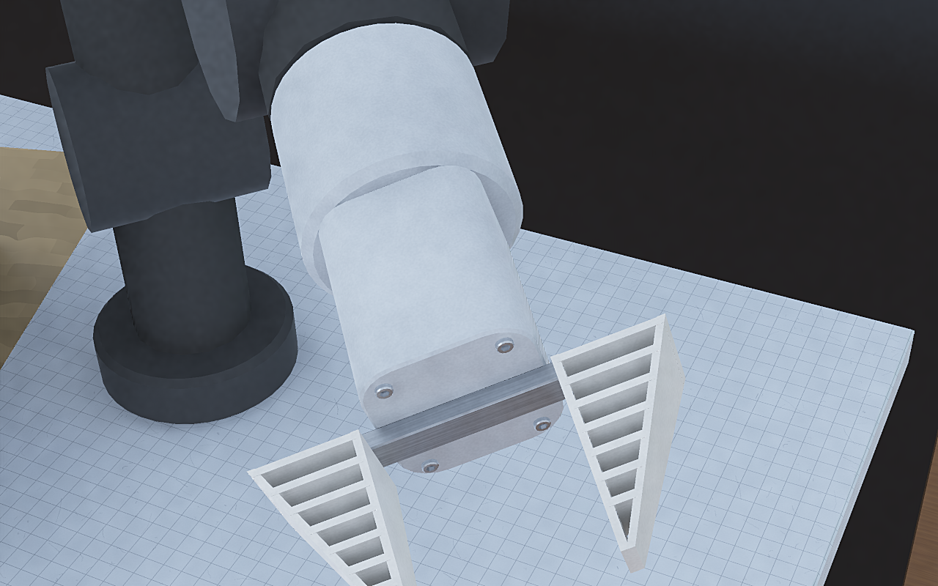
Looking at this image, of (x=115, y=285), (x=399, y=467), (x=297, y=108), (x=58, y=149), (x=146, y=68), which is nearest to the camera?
(x=297, y=108)

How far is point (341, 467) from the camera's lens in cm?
40.1

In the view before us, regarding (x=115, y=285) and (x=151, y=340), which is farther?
(x=115, y=285)

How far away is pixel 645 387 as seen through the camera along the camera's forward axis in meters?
0.39

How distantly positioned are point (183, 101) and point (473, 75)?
0.33 meters

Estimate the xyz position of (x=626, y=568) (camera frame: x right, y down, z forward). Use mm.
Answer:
(80, 141, 786)

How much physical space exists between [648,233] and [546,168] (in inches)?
3.96

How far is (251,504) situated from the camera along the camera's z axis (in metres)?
0.83

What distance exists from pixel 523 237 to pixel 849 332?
0.719ft

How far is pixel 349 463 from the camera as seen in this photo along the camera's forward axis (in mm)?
401

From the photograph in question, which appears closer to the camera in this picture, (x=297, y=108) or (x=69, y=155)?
(x=297, y=108)

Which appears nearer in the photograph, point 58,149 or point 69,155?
point 69,155

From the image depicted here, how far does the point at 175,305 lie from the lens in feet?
2.79

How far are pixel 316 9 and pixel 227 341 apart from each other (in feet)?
1.40

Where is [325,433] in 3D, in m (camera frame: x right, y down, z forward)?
(-0.082, 0.080, 0.870)

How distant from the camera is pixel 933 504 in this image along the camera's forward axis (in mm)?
1669

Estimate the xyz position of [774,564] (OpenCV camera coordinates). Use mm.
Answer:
(157, 139, 785)

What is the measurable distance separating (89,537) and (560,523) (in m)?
0.25

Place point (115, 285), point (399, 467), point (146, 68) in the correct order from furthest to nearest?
point (115, 285) → point (399, 467) → point (146, 68)

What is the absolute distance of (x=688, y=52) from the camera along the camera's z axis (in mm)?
1157

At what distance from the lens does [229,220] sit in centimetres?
84.3

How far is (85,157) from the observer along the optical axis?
764mm

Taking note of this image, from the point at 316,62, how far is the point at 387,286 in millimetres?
89
